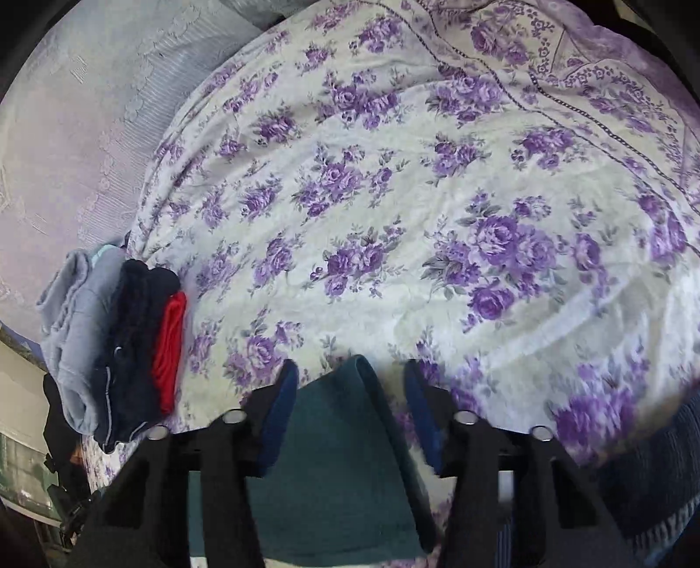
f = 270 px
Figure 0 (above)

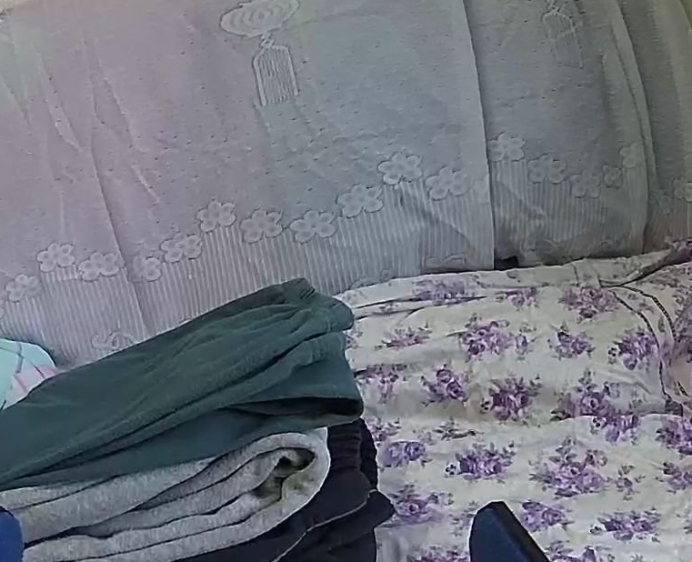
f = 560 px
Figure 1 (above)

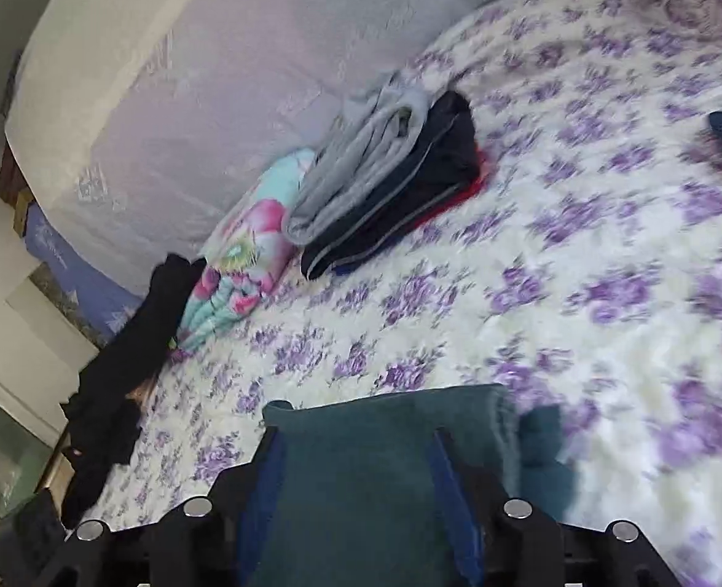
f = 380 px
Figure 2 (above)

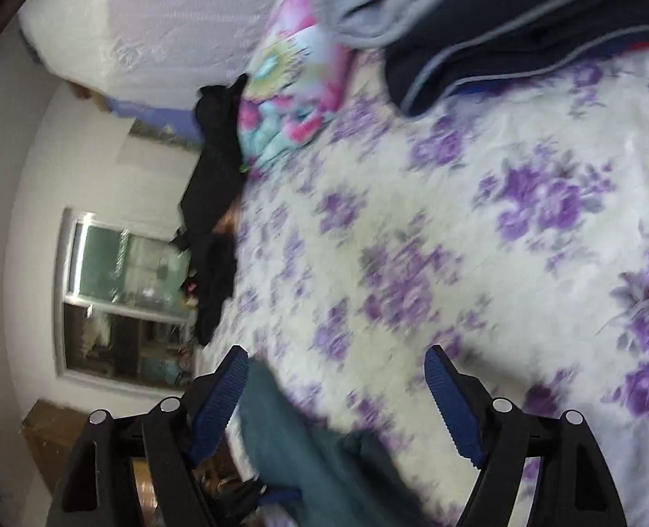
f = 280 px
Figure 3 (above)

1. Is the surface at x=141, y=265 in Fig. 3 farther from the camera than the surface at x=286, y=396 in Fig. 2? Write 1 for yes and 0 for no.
1
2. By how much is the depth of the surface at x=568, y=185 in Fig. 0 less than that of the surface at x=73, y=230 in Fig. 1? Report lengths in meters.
0.544
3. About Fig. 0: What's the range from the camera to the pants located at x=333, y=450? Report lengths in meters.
0.112
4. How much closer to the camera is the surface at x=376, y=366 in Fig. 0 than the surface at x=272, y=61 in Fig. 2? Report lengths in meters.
0.586
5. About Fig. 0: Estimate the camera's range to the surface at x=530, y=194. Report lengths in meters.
0.121
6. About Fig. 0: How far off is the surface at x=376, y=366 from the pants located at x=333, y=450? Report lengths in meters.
0.047
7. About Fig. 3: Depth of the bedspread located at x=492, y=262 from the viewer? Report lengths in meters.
0.105
